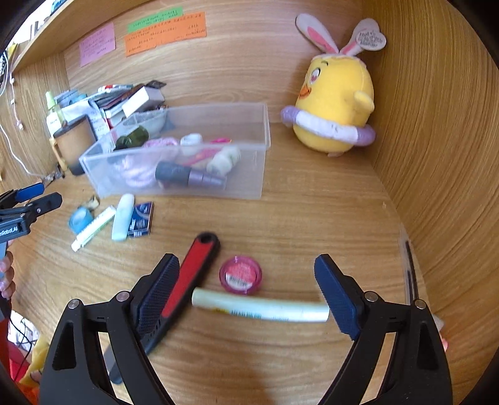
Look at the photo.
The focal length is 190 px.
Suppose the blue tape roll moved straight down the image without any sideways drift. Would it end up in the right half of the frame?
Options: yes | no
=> no
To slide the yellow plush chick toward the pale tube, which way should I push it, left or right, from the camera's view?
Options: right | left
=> left
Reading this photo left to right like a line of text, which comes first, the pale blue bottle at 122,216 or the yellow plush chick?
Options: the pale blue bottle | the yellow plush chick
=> the pale blue bottle
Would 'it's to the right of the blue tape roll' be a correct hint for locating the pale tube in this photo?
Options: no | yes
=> yes
